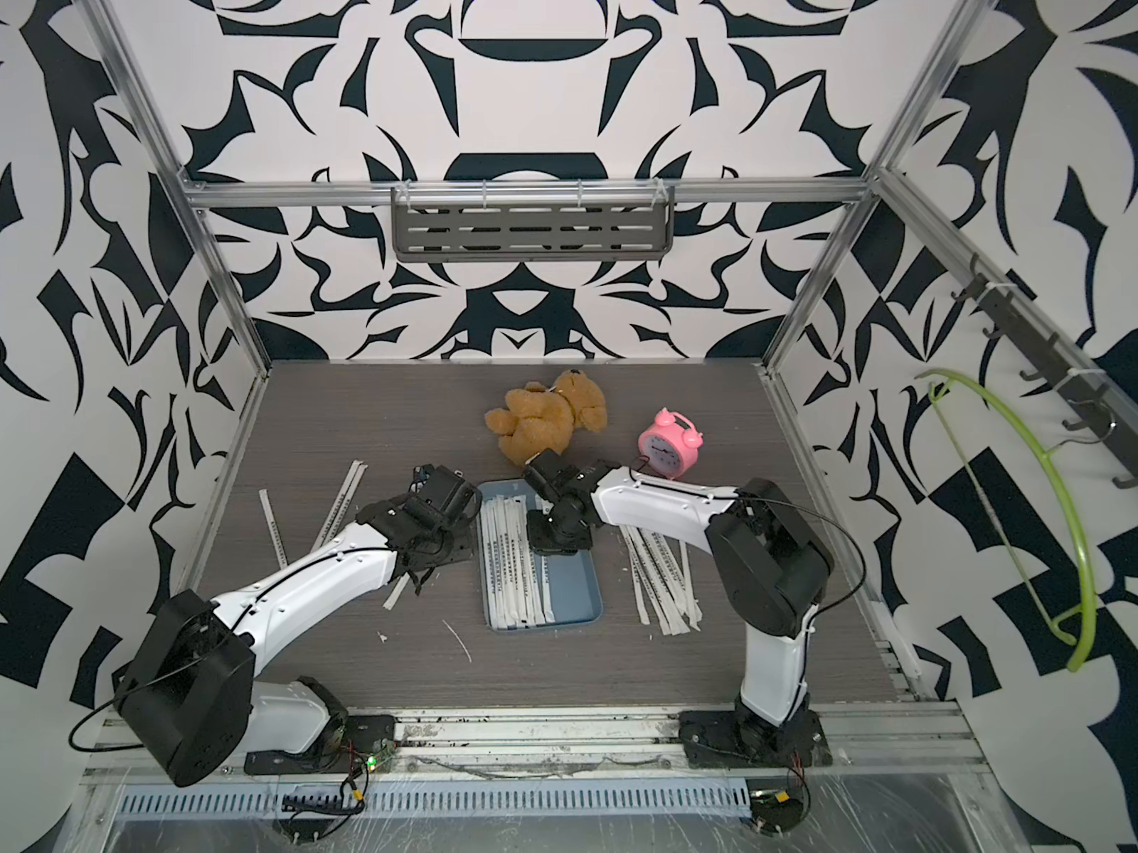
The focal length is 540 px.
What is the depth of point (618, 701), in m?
0.801
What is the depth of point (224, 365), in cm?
112.3
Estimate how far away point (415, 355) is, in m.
1.270
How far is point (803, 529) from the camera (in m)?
0.532
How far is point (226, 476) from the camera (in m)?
1.097
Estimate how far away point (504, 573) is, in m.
0.912
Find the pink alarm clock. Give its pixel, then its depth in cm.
(671, 437), 98.1 cm
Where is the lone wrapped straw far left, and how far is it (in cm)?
(265, 500), 100.2 cm
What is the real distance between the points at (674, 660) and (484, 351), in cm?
74.1
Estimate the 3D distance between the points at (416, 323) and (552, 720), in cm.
81.2
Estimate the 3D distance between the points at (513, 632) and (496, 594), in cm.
6.5
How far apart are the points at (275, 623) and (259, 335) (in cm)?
89.8
